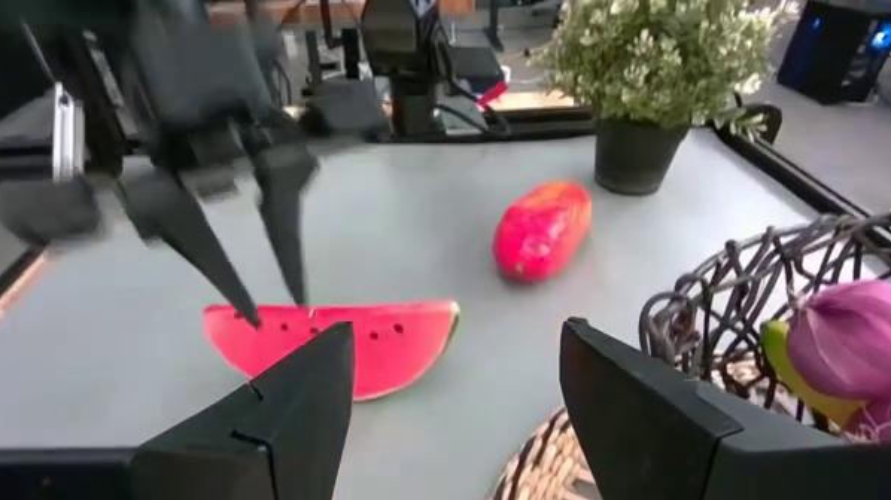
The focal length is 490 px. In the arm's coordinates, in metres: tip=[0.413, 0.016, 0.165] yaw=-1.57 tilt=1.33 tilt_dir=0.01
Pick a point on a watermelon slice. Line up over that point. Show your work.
Watermelon slice: pixel (395, 350)
Spot straight below the gripper: below the picture
Error right in the picture ≈ -0.032 m
Error up in the picture ≈ 0.122 m
Picture right, in the arm's axes = (cos(yaw), sin(yaw)) = (cos(-1.57), sin(-1.57)) = (0.001, -1.000)
Picture up, in the arm's axes = (-sin(yaw), cos(yaw)) = (1.000, 0.001)
Move = error right × picture right + error up × picture up = -0.032 × (0.001, -1.000) + 0.122 × (1.000, 0.001) = (0.122, 0.032) m
Goal = tip + move = (0.413, 0.016) + (0.122, 0.032) = (0.535, 0.048) m
Distance to move = √(0.122² + 0.032²) = 0.126 m
Lined up before moving (within 0.02 m)? 0.126 ≥ 0.02, so no
